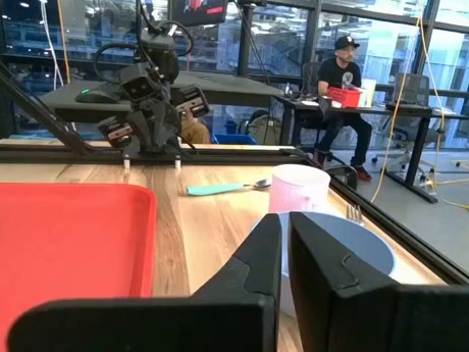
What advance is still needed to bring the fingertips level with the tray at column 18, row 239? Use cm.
24.4
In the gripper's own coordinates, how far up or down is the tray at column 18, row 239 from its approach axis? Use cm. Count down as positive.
16.3
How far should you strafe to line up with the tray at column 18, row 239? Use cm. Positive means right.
-29.0
